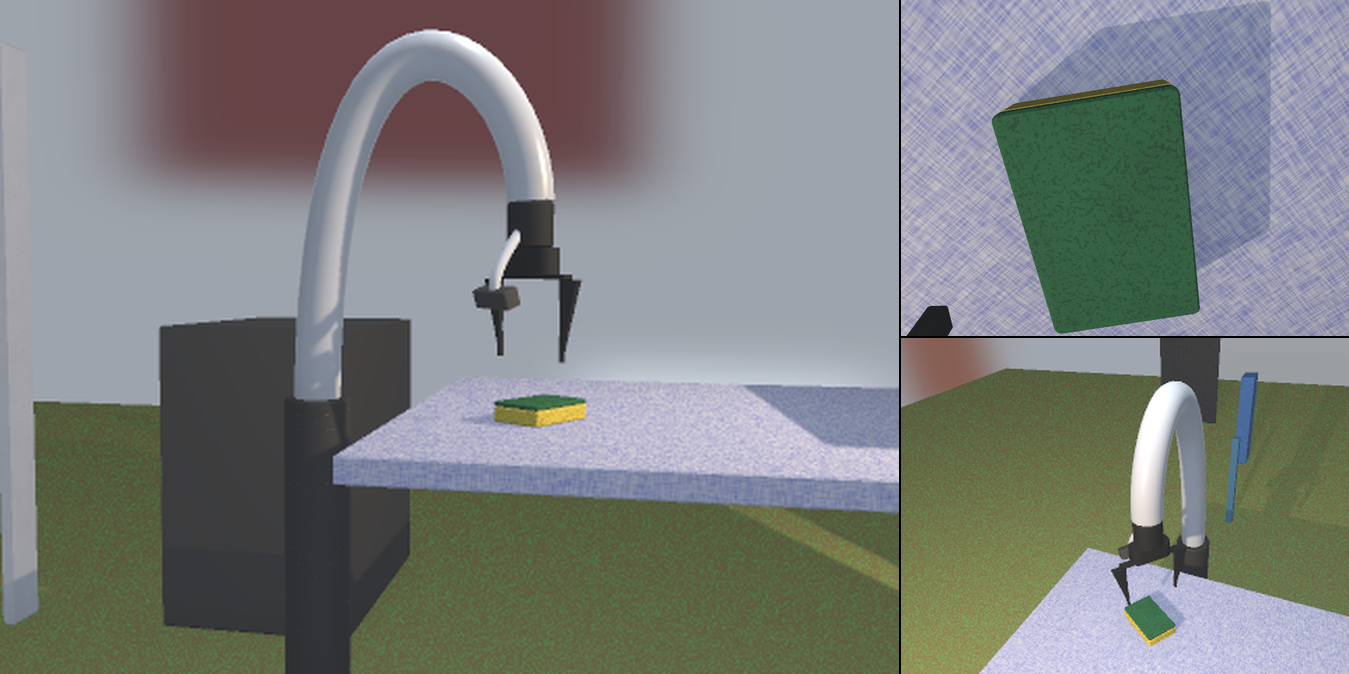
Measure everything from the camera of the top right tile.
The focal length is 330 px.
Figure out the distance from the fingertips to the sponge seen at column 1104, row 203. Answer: 0.055 metres.
